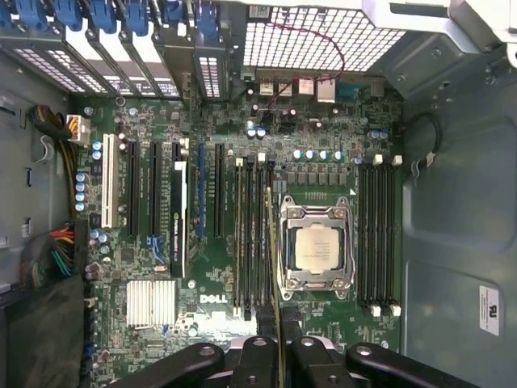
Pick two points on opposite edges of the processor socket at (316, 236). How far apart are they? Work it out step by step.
True size ≈ 8.3 cm
Edges: (316, 206), (316, 290)
Size in pixels = 290 − 206 = 84 px
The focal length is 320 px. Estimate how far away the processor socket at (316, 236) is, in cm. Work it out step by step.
Depth = focal length × true size ÷ size in pixels = 320 × 8.3 ÷ 84 = 31.6 cm
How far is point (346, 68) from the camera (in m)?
0.28
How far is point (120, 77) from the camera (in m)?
0.26
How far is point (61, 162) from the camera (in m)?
0.29
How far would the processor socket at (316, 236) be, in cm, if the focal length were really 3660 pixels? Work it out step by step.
Depth = focal length × true size ÷ size in pixels = 3660 × 8.3 ÷ 84 = 361.6 cm
